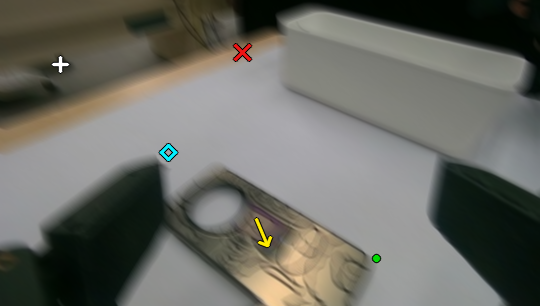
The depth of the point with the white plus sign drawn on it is 177.2 centimetres.
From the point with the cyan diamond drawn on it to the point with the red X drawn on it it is 32.0 centimetres.
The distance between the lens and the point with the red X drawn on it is 55.2 centimetres.
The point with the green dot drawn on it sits 22.1 centimetres from the camera.
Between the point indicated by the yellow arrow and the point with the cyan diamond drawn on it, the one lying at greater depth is the point with the cyan diamond drawn on it.
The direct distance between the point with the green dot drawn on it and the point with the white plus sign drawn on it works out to 221.8 centimetres.
